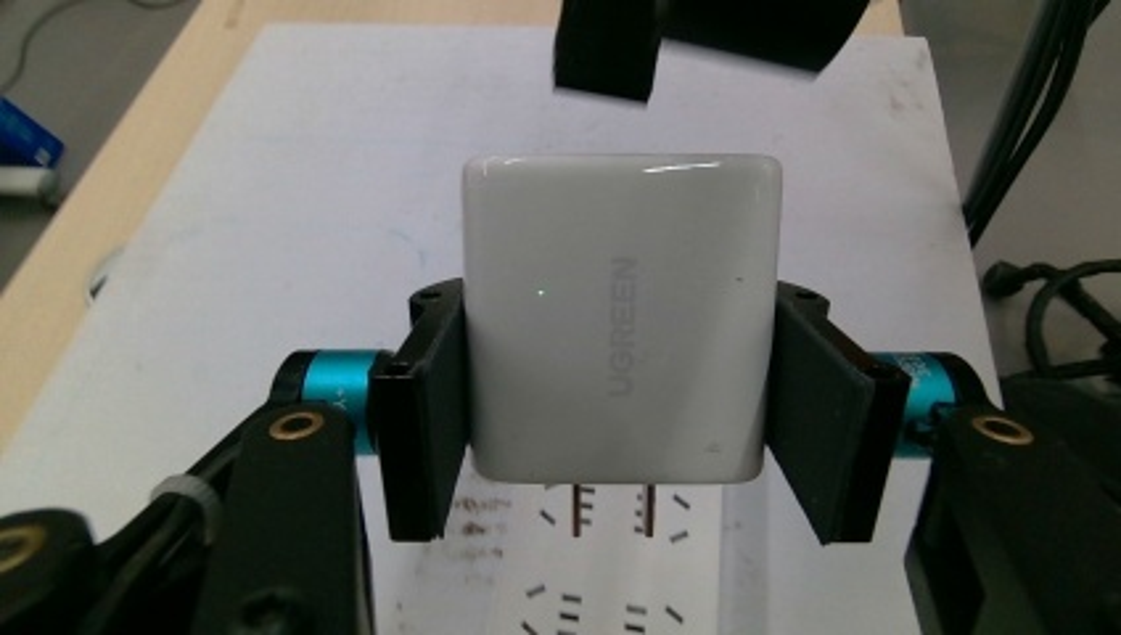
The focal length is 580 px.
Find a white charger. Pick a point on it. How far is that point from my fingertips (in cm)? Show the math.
Where the fingertips would meet: at (609, 355), depth: about 11.4 cm
White charger: at (619, 244), depth: about 7.4 cm
Ahead = object depth - fingertip depth = 7.4 - 11.4 = -4.0 cm
Right of the fingertips: about -0.2 cm
Down from the fingertips: about -1.7 cm
Distance = sqrt(ahead^2 + right^2 + down^2) = sqrt((-4.0)^2 + (-0.2)^2 + (-1.7)^2) = 4.4 cm
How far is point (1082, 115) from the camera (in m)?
1.278
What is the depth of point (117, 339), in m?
0.330
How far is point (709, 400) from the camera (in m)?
0.076
